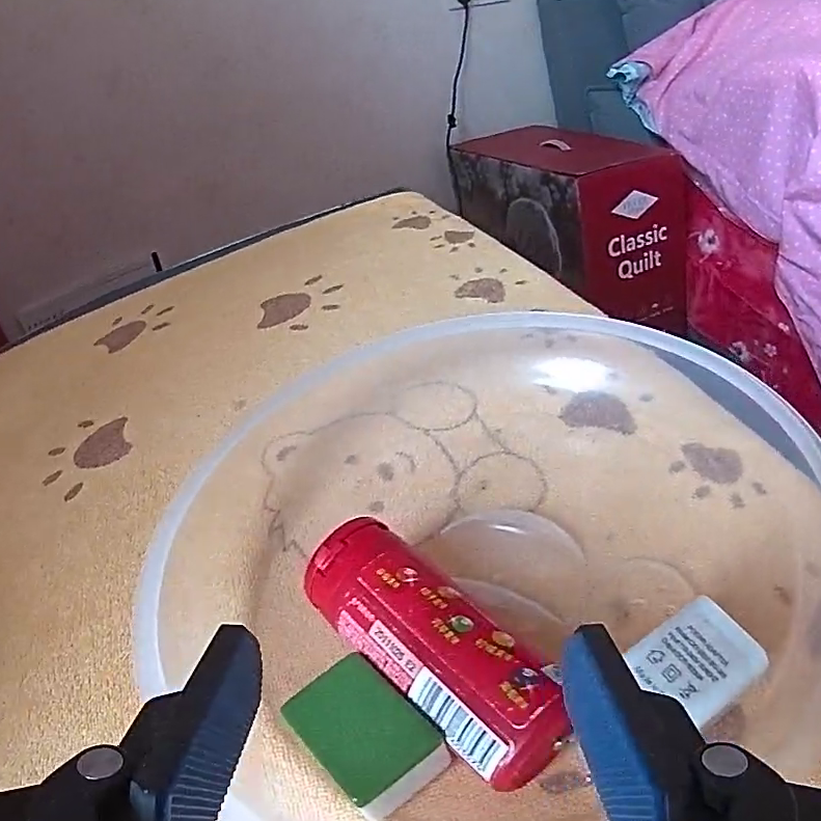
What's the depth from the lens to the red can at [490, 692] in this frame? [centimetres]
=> Seen from the camera, the red can at [490, 692] lies at a depth of 14.8 centimetres.
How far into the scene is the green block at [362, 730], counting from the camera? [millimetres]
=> Looking through the camera, the green block at [362, 730] is about 157 millimetres away.
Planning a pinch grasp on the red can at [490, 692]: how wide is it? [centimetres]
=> To grasp the red can at [490, 692], the gripper must open about 3.0 centimetres.
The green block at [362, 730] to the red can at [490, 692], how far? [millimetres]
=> From the green block at [362, 730] to the red can at [490, 692] it is 36 millimetres.
